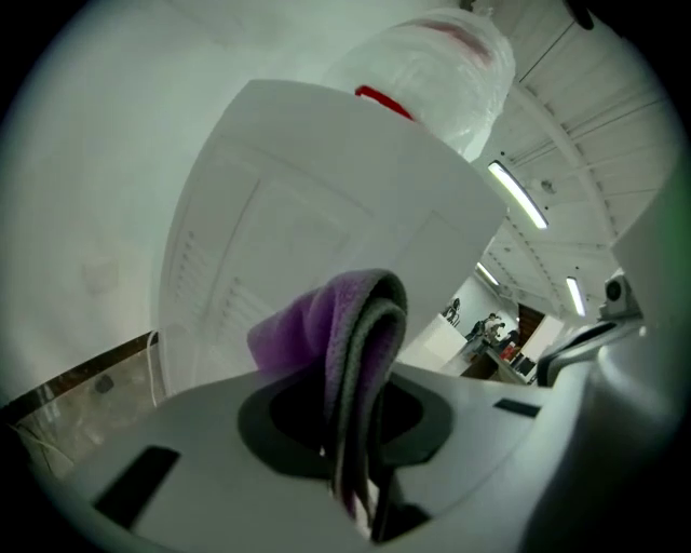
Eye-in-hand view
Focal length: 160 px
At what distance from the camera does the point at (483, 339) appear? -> 3.72 m.
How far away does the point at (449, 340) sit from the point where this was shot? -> 2.58 m.
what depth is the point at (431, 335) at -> 2.60 m.
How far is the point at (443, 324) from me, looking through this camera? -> 2.54 m.
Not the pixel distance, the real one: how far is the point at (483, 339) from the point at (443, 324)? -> 2.81 m.
